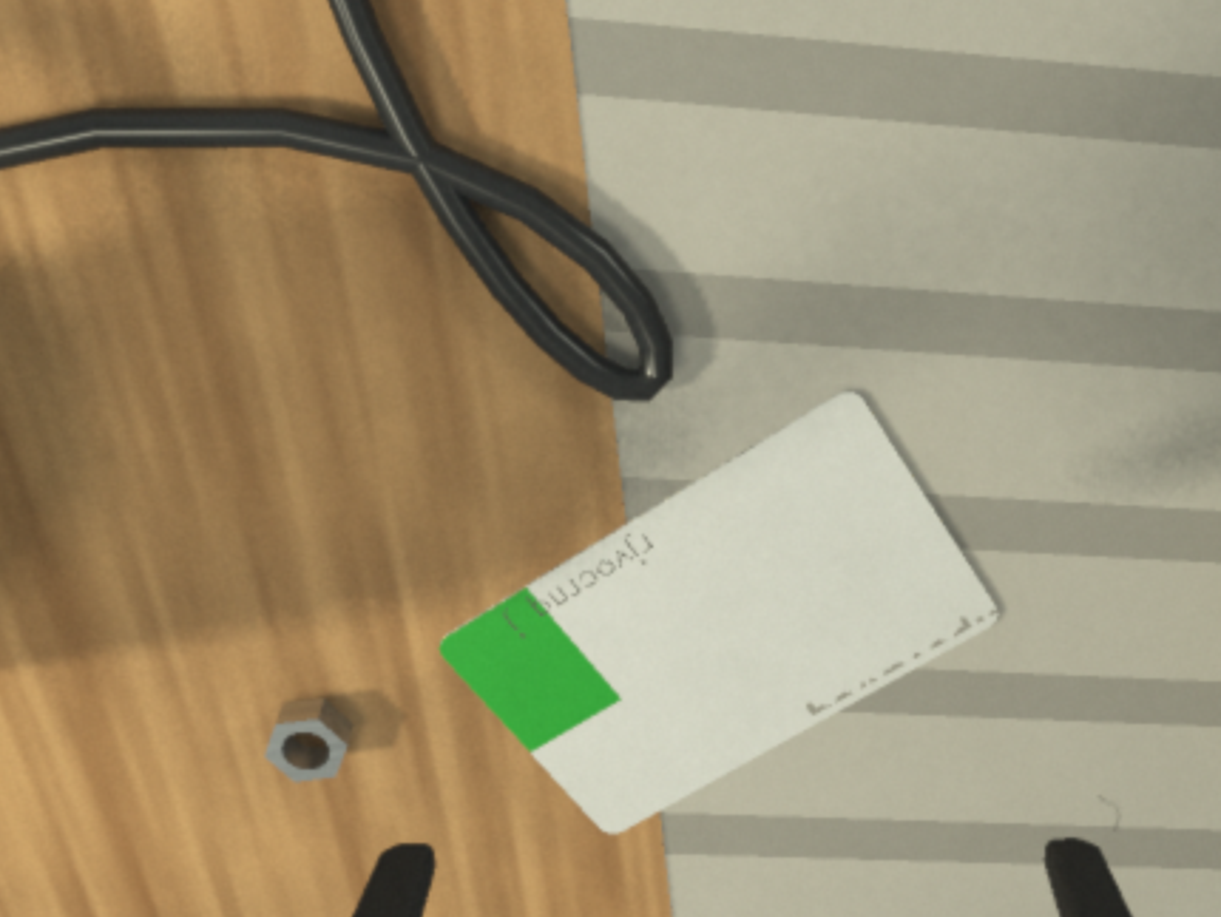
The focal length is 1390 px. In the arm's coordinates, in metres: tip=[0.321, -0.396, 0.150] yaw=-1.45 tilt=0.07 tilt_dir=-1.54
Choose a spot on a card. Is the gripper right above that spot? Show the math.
Card: pixel (725, 617)
Where the gripper would land: (704, 565)
Offset right in the image: about 0.004 m
Offset up in the image: about -0.012 m
Image right, in the arm's axes = (cos(yaw), sin(yaw)) = (cos(-1.45), sin(-1.45)) = (0.121, -0.993)
Image up, in the arm's axes = (-sin(yaw), cos(yaw)) = (0.993, 0.121)
Move = offset right * image right + offset up * image up = 0.004 * (0.121, -0.993) + (-0.012) * (0.993, 0.121) = (-0.011, -0.005) m
New position = tip + move = (0.321, -0.396) + (-0.011, -0.005) = (0.310, -0.401) m
Length of the move = sqrt((-0.011)^2 + (-0.005)^2) = 0.012 m
Lined up (within 0.02 m)? 0.012 < 0.02, so yes
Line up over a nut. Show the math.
Nut: pixel (302, 756)
Where the gripper would land: (704, 565)
Offset right in the image: about -0.074 m
Offset up in the image: about -0.034 m
Image right, in the arm's axes = (cos(yaw), sin(yaw)) = (cos(-1.45), sin(-1.45)) = (0.121, -0.993)
Image up, in the arm's axes = (-sin(yaw), cos(yaw)) = (0.993, 0.121)
Move = offset right * image right + offset up * image up = -0.074 * (0.121, -0.993) + (-0.034) * (0.993, 0.121) = (-0.043, 0.069) m
New position = tip + move = (0.321, -0.396) + (-0.043, 0.069) = (0.278, -0.327) m
Length of the move = sqrt((-0.043)^2 + 0.069^2) = 0.081 m
Lined up before the move (within 0.02 m)? 0.081 >= 0.02, so no
